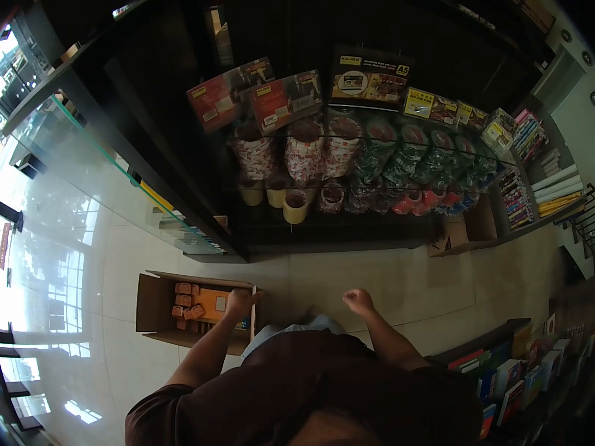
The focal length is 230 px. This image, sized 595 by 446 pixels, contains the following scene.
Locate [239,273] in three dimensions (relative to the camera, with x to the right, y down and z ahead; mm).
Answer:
(-386, 336, 1456)

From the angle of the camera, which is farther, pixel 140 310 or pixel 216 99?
pixel 140 310

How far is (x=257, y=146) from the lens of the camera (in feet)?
1.827

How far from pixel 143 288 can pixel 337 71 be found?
48.77 inches

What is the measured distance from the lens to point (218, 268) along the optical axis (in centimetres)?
144.0

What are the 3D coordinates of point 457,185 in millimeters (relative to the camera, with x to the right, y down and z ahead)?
(659, -153, 760)

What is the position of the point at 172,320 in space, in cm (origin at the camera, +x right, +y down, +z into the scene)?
(-79.5, 62.5, 119.9)

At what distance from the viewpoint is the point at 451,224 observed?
119.6cm

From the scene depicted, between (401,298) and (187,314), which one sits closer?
(187,314)

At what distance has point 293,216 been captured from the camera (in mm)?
894

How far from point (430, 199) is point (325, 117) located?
58.1 centimetres

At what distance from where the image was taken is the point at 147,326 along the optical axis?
930 mm

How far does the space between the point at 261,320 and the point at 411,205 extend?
3.764 feet

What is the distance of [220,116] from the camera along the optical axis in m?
0.489

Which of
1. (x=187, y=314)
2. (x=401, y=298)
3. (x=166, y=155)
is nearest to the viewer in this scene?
(x=166, y=155)

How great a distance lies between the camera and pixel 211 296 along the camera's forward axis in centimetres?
124.9

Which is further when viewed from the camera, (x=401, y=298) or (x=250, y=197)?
(x=401, y=298)

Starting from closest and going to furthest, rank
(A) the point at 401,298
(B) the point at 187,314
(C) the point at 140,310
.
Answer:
1. (C) the point at 140,310
2. (B) the point at 187,314
3. (A) the point at 401,298

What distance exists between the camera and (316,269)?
150.6 cm

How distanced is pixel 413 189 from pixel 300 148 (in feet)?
1.980

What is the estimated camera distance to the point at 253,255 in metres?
1.402

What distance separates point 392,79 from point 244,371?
724 millimetres

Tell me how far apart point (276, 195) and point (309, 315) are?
0.943 m
